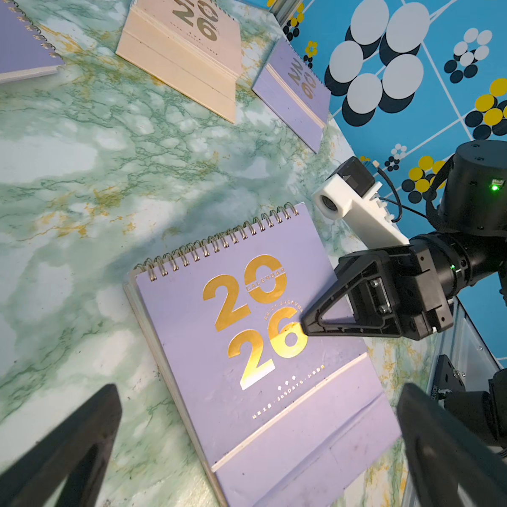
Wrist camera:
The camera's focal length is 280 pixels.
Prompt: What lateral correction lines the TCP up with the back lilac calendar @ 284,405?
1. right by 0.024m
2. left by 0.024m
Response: 1. right by 0.024m

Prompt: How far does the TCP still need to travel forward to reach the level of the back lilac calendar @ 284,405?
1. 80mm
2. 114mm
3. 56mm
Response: 1. 80mm

